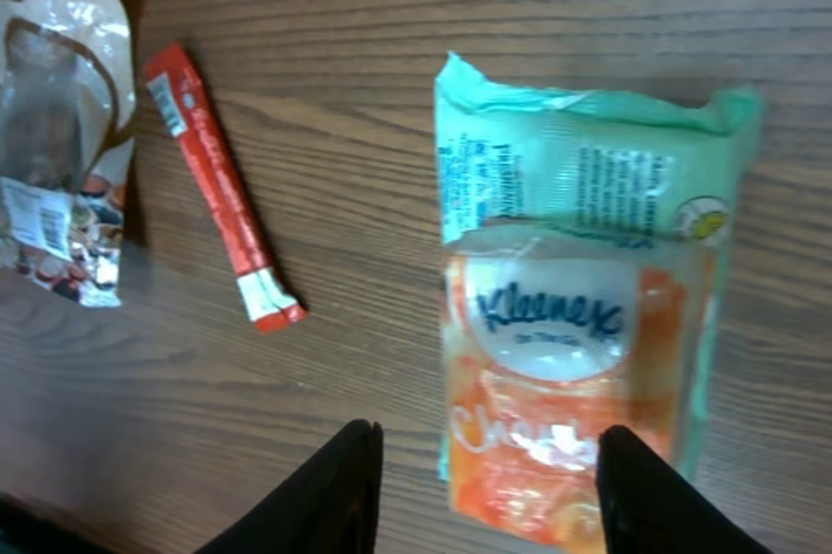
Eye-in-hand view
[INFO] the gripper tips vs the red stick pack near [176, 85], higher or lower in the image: lower
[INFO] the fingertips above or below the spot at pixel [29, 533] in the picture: above
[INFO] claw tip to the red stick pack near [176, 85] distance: 27.5 cm
